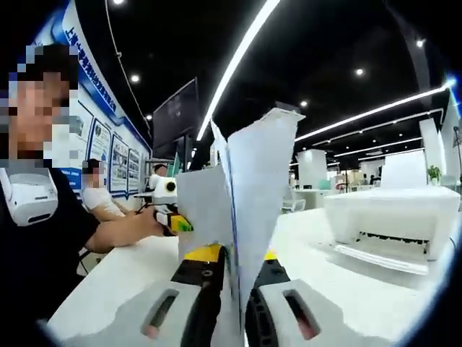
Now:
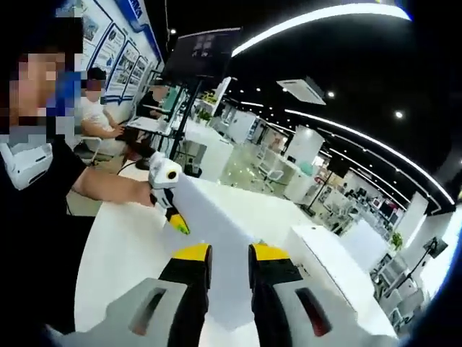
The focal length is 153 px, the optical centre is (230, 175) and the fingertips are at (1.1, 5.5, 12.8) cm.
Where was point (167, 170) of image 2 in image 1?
[165, 181]
